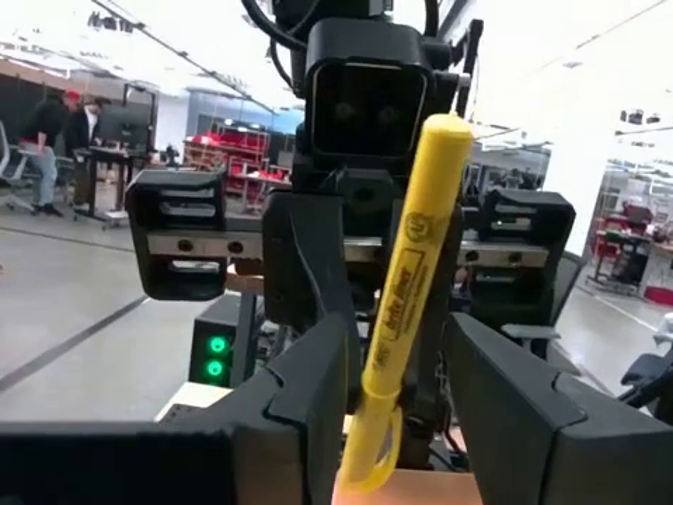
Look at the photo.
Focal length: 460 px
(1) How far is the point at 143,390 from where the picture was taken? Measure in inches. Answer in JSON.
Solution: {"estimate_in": 96.1}
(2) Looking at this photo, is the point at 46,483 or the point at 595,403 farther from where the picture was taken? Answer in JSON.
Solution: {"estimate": "point at 595,403"}
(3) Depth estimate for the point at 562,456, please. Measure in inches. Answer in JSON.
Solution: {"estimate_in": 2.2}
